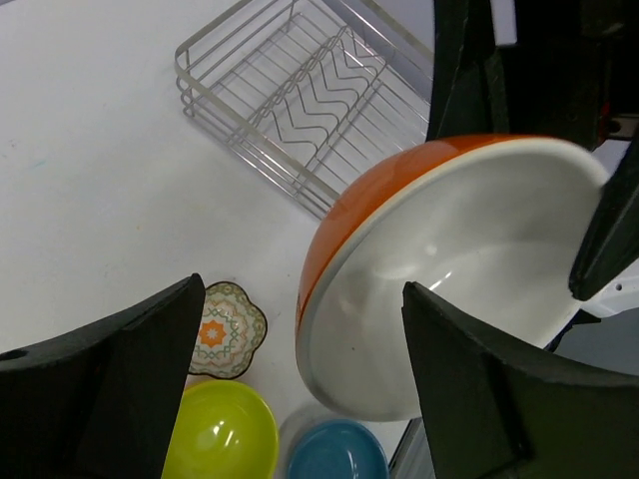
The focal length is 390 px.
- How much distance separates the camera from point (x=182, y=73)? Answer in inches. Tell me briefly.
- Point (x=182, y=73) sits 15.7 in from the camera.
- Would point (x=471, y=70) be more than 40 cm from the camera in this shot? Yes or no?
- No
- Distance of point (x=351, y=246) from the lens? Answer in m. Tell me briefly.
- Point (x=351, y=246) is at a depth of 0.101 m.
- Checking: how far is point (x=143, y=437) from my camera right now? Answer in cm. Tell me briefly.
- The camera sees point (x=143, y=437) at a depth of 10.0 cm.
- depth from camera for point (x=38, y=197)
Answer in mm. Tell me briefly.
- Point (x=38, y=197) lies at roughly 404 mm from the camera.
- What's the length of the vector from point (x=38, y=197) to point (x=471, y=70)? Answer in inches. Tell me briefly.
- The vector from point (x=38, y=197) to point (x=471, y=70) has a length of 17.0 in.
